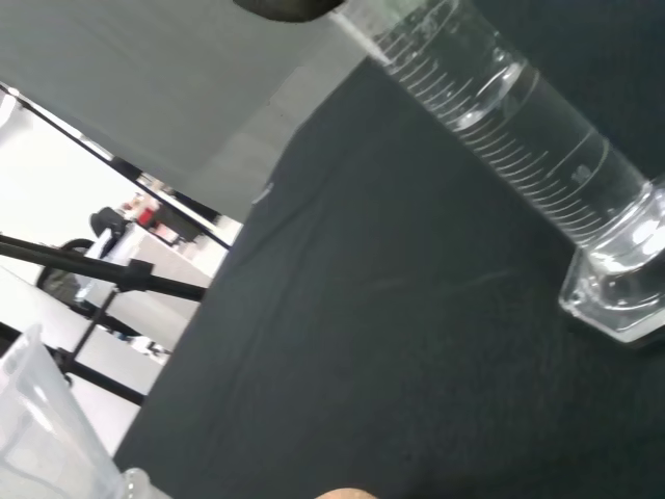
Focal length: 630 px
Operator: Taking depth into account, what's the distance between point column 65, row 148 and point column 141, row 67, in centimeters?
Robot: About 350.5 centimetres
Operator: Taking depth into account, what's the distance between point column 352, row 263 and point column 158, row 247, in centimeters?
Robot: About 244.8 centimetres
Operator: Taking depth into account, what's the distance between point column 452, row 88 and point column 312, row 466, in centimeters?
Robot: About 19.2 centimetres
Operator: Which one's further back, point column 158, row 247 or point column 352, row 263?
Robot: Point column 158, row 247
Operator: Which is farther out, point column 65, row 148 or point column 312, row 466?
Robot: Point column 65, row 148
Operator: Need to know the nearer one: point column 452, row 88 or point column 141, row 67.
Robot: Point column 452, row 88
Operator: What distance separates point column 433, row 342 from the camera, in centimeters?
Robot: About 27.1 centimetres
